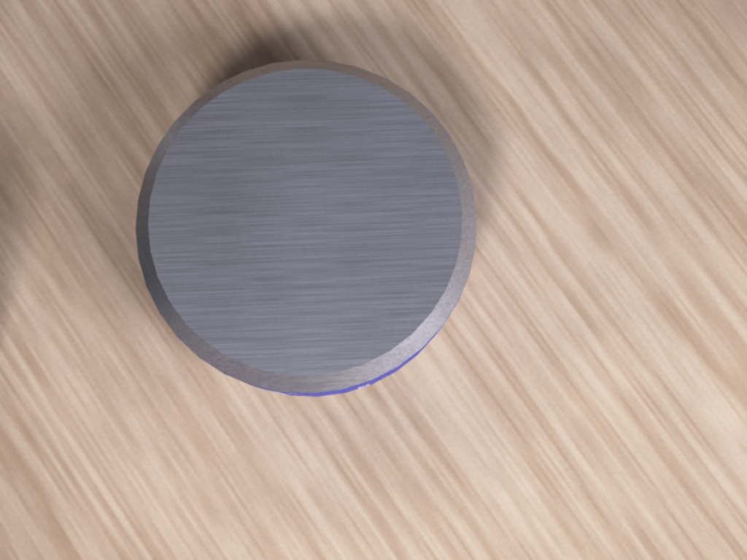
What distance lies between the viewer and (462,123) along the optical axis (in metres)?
0.266

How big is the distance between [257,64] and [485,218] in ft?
0.263

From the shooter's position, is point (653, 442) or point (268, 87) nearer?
point (268, 87)

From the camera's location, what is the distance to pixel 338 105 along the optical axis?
0.230 meters

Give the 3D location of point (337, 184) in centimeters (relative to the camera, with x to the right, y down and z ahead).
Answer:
(-0.9, -2.3, 22.7)

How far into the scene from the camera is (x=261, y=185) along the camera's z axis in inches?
8.93

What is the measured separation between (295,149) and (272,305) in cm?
3.9

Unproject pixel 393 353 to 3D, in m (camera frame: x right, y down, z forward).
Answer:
(0.005, 0.018, 0.222)

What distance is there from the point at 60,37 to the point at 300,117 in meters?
0.089

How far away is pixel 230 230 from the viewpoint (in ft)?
0.738

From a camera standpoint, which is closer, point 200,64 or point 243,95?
point 243,95

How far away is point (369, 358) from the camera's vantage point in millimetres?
220

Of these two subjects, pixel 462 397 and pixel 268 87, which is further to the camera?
pixel 462 397

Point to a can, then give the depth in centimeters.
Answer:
[306, 227], 22.5 centimeters

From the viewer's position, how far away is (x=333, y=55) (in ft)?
0.882

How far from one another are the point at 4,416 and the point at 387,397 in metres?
0.105

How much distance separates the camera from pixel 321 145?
228 mm

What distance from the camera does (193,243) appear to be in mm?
224
